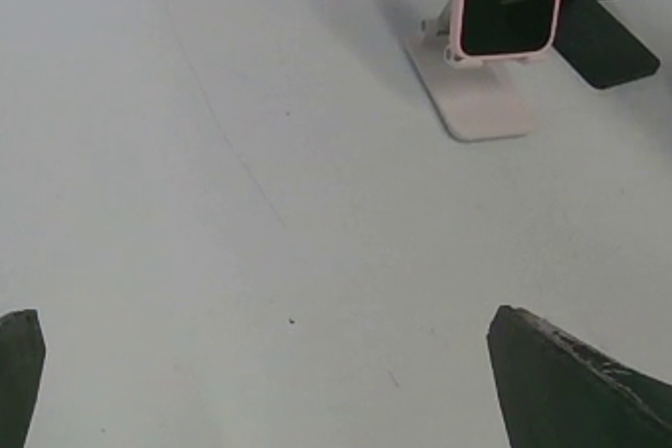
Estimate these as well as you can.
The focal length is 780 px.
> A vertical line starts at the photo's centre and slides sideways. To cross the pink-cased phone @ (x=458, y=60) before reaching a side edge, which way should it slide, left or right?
Right.
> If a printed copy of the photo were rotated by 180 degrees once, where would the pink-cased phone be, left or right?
Left.
